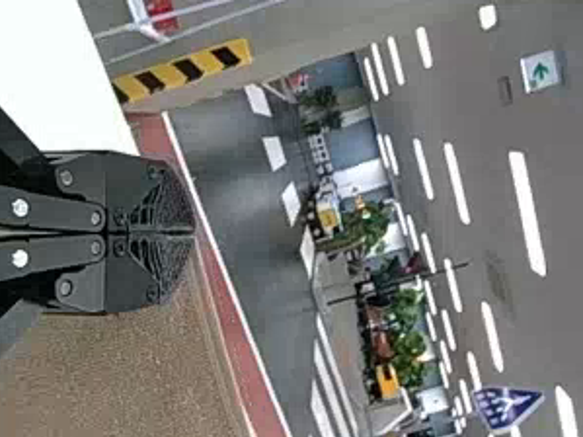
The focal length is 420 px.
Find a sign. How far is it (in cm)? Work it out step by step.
Location: (505, 404)
Endpoints: (476, 411), (533, 411)
Apparent size = 533 - 476 = 57 px
Physical size: about 40.0 cm
Depth = focal length * physical size / apparent size = 420 * 40.0 / 57 = 294.7 cm
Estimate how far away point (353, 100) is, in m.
10.068
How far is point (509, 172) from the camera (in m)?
4.390
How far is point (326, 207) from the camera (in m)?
8.897
